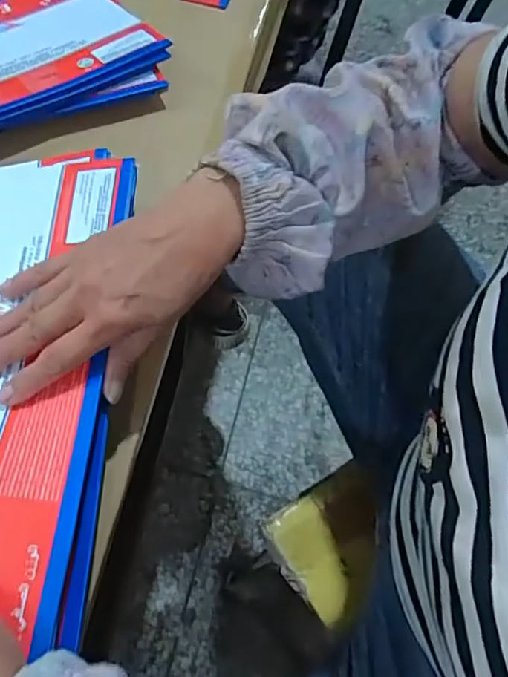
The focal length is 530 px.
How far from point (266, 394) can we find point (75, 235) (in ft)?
2.743

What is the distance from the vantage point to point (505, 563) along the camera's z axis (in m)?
0.219

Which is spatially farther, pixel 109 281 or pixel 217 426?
pixel 217 426

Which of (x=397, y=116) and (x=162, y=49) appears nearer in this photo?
(x=397, y=116)

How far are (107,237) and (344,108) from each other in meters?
0.157

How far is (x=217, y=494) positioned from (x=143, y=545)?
0.166 metres

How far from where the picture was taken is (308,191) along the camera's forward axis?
300 mm

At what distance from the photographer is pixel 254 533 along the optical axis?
1023mm

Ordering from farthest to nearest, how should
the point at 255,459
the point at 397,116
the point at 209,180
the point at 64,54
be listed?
the point at 255,459 > the point at 64,54 > the point at 397,116 > the point at 209,180

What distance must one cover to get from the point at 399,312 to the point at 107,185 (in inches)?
9.95

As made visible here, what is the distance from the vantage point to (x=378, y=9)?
5.864ft

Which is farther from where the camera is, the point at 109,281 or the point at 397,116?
the point at 397,116

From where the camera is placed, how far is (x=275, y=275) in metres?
0.330

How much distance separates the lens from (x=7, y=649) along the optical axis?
0.213m

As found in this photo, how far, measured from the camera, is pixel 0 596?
0.245m

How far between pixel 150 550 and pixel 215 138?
0.756 meters

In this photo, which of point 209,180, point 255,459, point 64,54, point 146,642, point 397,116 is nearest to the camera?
point 209,180

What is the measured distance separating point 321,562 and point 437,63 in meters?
0.425

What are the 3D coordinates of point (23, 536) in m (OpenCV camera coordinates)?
(-0.117, 0.099, 0.259)

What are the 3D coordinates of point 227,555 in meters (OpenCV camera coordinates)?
(-0.059, 0.388, 1.001)

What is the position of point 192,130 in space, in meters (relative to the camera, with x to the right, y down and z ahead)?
(-0.061, -0.202, 0.491)

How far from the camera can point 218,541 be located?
1006mm

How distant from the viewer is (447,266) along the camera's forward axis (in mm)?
459
